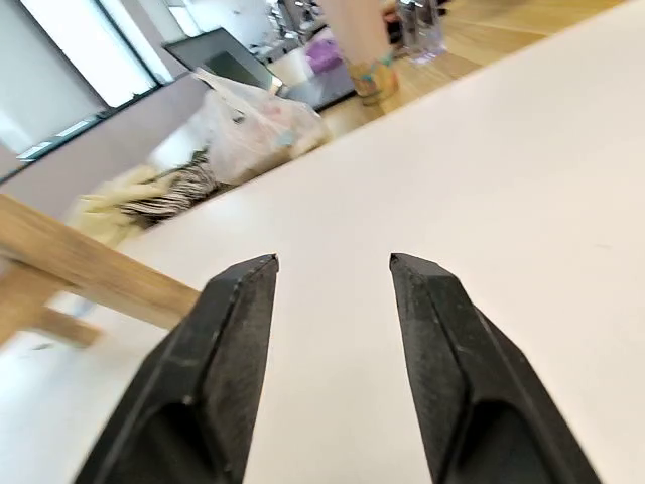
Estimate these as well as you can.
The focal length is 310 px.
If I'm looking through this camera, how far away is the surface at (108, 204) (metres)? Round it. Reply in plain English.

Depth: 0.48 m.

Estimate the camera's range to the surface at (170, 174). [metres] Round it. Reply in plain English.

It's about 0.55 m away.

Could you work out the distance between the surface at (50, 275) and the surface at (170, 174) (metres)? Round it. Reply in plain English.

Roughly 0.44 m in a straight line.

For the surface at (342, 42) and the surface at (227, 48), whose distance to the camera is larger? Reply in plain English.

The surface at (227, 48) is more distant.

